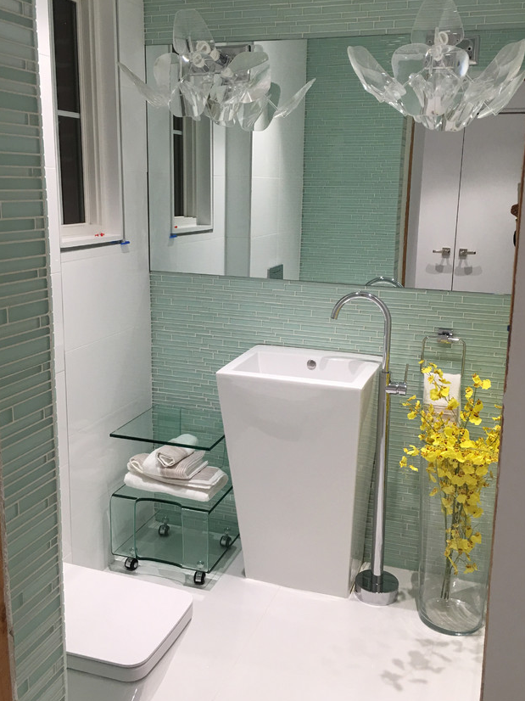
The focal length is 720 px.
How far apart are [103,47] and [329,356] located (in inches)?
54.3

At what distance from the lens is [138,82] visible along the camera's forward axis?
94.9 inches

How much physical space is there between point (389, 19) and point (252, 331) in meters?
1.23

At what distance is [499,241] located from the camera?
7.93 feet

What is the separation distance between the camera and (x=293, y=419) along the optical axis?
2436 mm

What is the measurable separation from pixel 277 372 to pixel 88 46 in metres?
1.36

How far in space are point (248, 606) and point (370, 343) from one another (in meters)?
1.05

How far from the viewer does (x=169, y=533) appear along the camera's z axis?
117 inches

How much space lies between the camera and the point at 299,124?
103 inches

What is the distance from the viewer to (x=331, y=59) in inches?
99.5

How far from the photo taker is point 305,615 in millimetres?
2545

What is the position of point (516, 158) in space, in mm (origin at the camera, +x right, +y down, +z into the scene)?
(840, -636, 2347)

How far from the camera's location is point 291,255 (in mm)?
2711

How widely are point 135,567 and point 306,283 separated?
128cm

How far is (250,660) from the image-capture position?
7.53ft

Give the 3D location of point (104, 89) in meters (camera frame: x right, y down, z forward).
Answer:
(-0.57, -0.94, 2.57)

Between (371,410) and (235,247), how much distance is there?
2.68ft

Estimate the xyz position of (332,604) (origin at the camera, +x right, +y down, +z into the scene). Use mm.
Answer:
(256, 921, 2614)

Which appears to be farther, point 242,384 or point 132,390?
point 132,390
